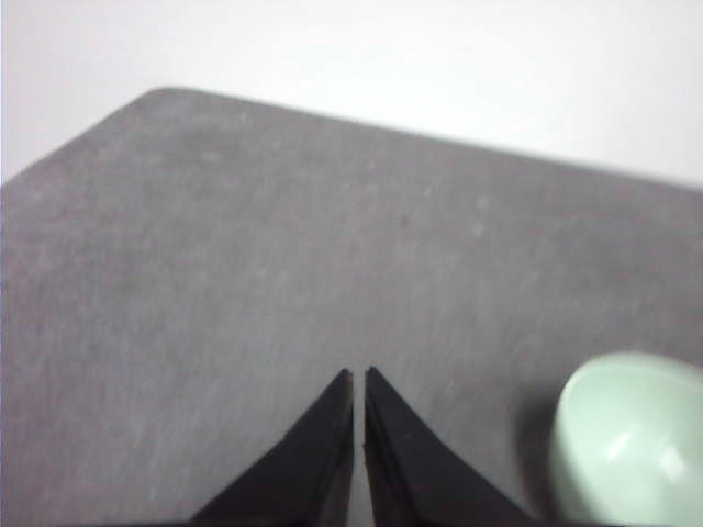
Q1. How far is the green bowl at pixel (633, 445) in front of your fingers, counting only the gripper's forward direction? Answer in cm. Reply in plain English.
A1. Counting only the direction the gripper points, the green bowl at pixel (633, 445) is ahead of the jaw tips by 13.4 centimeters.

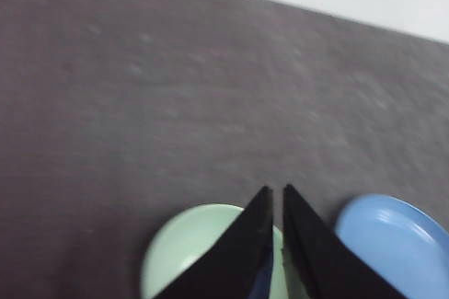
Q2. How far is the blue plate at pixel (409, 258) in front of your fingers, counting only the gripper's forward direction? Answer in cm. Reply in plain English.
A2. Counting only the direction the gripper points, the blue plate at pixel (409, 258) is ahead of the jaw tips by 30.3 centimeters.

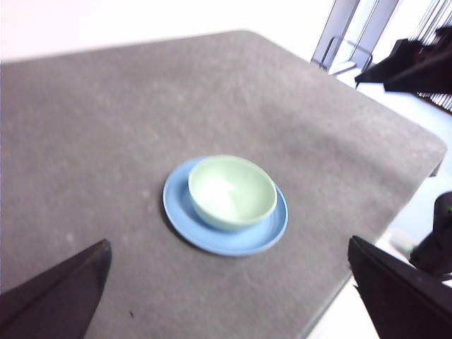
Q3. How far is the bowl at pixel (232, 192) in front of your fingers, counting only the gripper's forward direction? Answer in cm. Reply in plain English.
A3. Counting only the direction the gripper points, the bowl at pixel (232, 192) is ahead of the jaw tips by 39.0 centimeters.

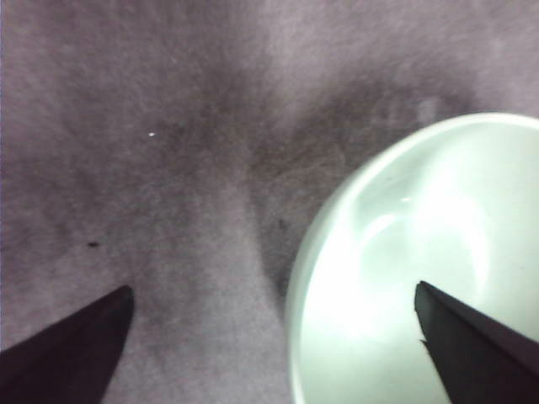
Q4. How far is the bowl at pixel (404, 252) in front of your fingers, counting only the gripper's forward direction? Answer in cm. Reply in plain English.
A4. Counting only the direction the gripper points, the bowl at pixel (404, 252) is ahead of the jaw tips by 5.0 centimeters.

